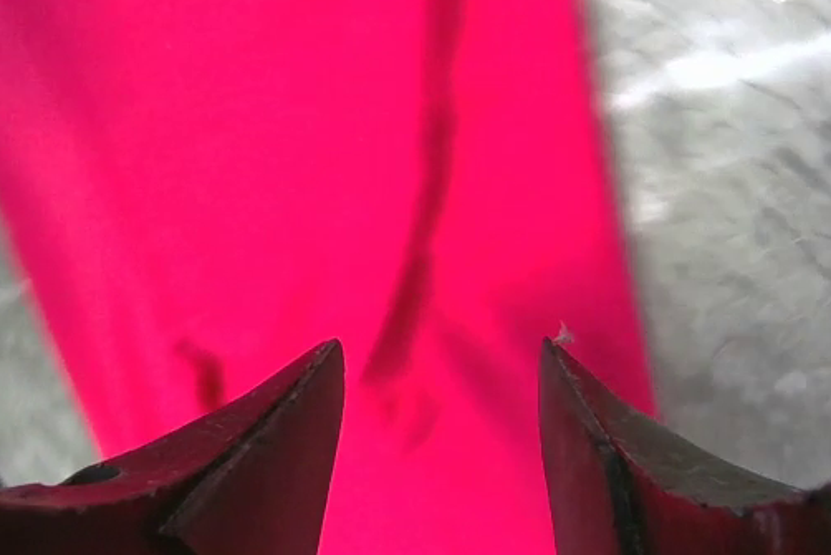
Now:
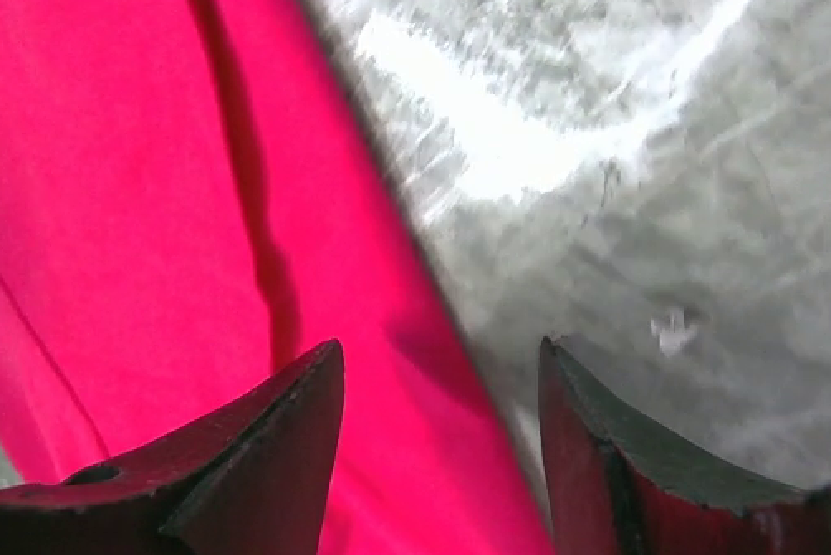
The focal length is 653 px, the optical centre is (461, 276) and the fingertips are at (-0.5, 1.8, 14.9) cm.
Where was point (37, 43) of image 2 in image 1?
out of view
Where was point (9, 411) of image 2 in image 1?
[44, 258]
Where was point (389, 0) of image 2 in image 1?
out of view
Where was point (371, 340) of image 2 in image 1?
[517, 223]
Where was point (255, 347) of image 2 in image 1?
[395, 207]
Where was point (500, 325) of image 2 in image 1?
[673, 221]
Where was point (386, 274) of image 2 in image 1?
[563, 153]
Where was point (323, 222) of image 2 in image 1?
[510, 94]
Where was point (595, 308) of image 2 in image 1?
[786, 215]
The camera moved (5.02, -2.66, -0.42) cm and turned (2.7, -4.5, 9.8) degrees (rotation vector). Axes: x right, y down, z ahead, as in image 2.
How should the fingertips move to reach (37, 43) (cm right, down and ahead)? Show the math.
In image 1: out of view, so can't triangulate
Depth ≈ 19.2 cm
Right of the camera ≈ -12.7 cm
Down from the camera ≈ -6.9 cm
From the fingertips = (right, down, depth) − fingertips = (-12.7, -6.9, 19.2) − (-0.5, 1.8, 14.9) = (-12.2, -8.7, 4.3) cm
Between the fingers? no
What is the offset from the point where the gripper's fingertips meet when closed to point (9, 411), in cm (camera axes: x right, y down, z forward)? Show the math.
In image 1: (44, 258)
Lens distortion: small
With the camera's turn undone = (44, 258) rotated by (-2.7, 4.5, -9.8) degrees = (117, 353)
Shift in x = 117 − 9 = 108 px
Pixels from centre = 117 − 461 = -344 px
Depth = (focal length × move right − pixels from centre × move ahead) ÷ shift = (653 × 5.02 − (-344) × (-0.42)) ÷ 108 = (3278.06 − 144.48) ÷ 108 = 3133.58 ÷ 108 = 29.0 cm
Right of the camera ≈ -20.4 cm
Down from the camera ≈ 6.1 cm
From the fingertips = (right, down, depth) − fingertips = (-20.4, 6.1, 29.0) − (-0.5, 1.8, 14.9) = (-19.9, 4.3, 14.1) cm
Between the fingers? no
